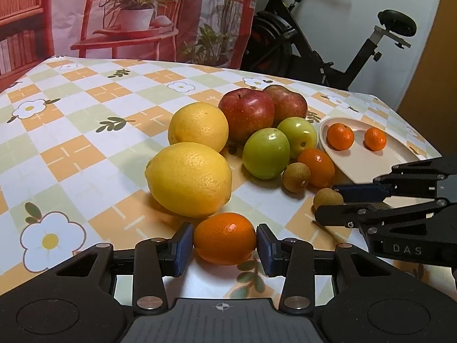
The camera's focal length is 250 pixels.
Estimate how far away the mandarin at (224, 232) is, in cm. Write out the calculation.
True size ≈ 3.3 cm
Endpoints: (224, 212), (224, 265)
Size in the image = 265 − 212 = 53 px
Distance from the camera = focal length × true size ÷ size in the image = 250 × 3.3 ÷ 53 = 15.6 cm
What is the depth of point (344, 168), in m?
0.283
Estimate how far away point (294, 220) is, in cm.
21.3
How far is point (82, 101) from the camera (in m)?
0.301
